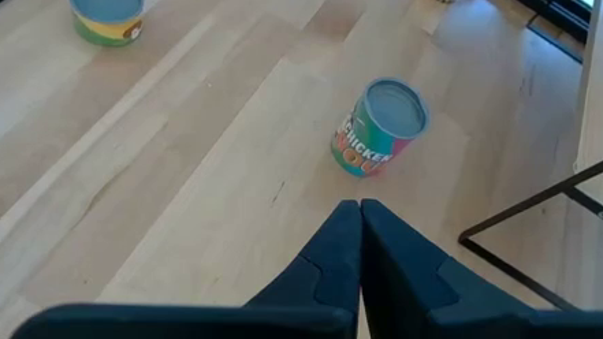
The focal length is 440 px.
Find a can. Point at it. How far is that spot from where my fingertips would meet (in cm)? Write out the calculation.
Where the fingertips would meet: at (355, 219), depth ≈ 11.0 cm
Can: at (387, 120), depth ≈ 39.5 cm
Forward = object depth − fingertip depth = 39.5 − 11.0 = 28.5 cm
Right of the fingertips ≈ 5.5 cm
Down from the fingertips ≈ -3.8 cm
Straight-line distance = √(forward² + right² + down²) = √(28.5² + 5.5² + (-3.8)²) = 29.3 cm
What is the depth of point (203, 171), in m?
0.40
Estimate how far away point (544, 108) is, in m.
0.60
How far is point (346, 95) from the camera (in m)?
0.50
